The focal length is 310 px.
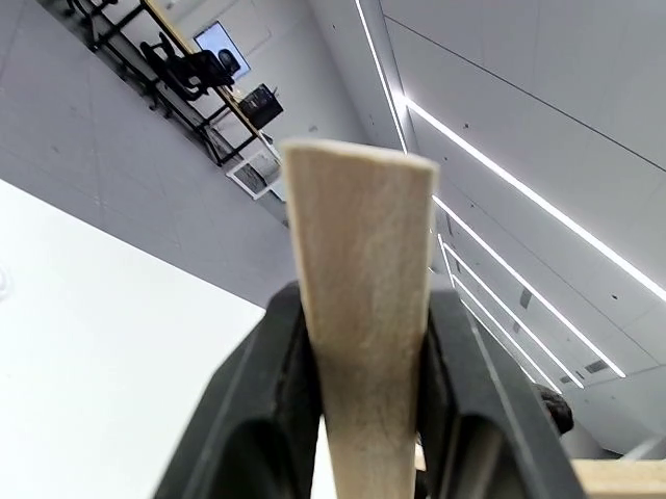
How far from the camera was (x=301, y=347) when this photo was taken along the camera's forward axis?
6.5 centimetres

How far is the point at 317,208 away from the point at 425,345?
3.6 centimetres

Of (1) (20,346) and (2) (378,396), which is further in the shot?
(1) (20,346)

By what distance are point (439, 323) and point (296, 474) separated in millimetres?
41

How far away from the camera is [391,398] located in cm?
7.1

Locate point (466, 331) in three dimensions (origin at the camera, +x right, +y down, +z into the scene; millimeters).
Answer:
(25, 13, 65)

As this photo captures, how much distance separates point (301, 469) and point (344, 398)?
0.053ft

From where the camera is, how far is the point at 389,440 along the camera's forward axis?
0.076m

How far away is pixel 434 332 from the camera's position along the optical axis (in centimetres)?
6.5

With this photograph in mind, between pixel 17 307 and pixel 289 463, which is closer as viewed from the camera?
pixel 289 463

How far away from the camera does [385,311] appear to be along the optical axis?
0.205ft

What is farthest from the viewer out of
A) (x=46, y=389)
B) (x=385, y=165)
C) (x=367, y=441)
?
(x=46, y=389)

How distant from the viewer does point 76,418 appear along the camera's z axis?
0.256 m

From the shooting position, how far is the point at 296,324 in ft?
0.218

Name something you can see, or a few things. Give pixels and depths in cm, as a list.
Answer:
- long leg [360, 251]: 5.9 cm

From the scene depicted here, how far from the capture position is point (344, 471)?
0.270 feet

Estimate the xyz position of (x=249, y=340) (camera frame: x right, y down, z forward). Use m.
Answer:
(-0.020, 0.015, 0.065)

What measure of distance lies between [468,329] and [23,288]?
1.255 ft
